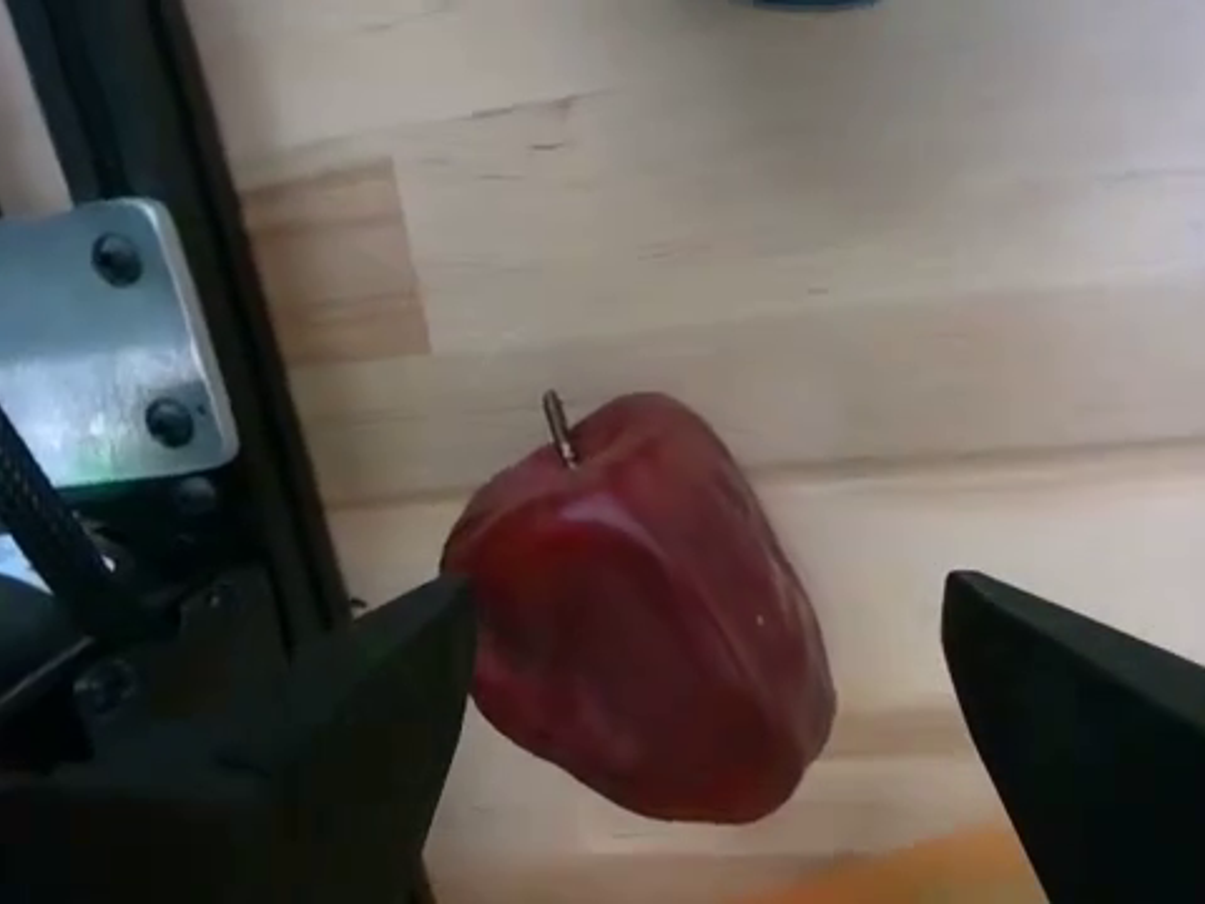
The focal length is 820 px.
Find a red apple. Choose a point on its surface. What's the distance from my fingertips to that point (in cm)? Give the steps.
Where the fingertips would meet: pixel (715, 602), depth ~ 11.0 cm
Red apple: pixel (646, 603), depth ~ 13.0 cm
Ahead = object depth - fingertip depth = 13.0 - 11.0 = 2.0 cm
Right of the fingertips ~ -0.9 cm
Down from the fingertips ~ 0.4 cm
Straight-line distance = sqrt(ahead**2 + right**2 + down**2) = sqrt(2.0**2 + (-0.9)**2 + 0.4**2) = 2.2 cm
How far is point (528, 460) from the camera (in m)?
0.144
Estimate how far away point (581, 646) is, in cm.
13.4
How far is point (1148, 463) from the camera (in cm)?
15.9
